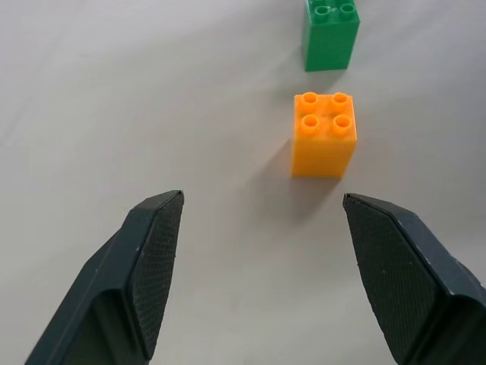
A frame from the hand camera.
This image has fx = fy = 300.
Q: How long is the orange-yellow cube near 324,125 please? Use a full sentence.
A: Along its longest axis, the orange-yellow cube near 324,125 measures 47 mm.
Q: Planning a pinch grasp on the orange-yellow cube near 324,125: how wide is it? Use a full sentence.
A: The true width of the orange-yellow cube near 324,125 is 32 mm.
Q: Along the viewing direction, how far away is the green cube near 331,20? Use a full sentence.
A: The estimated depth of the green cube near 331,20 from the camera is 195 mm.
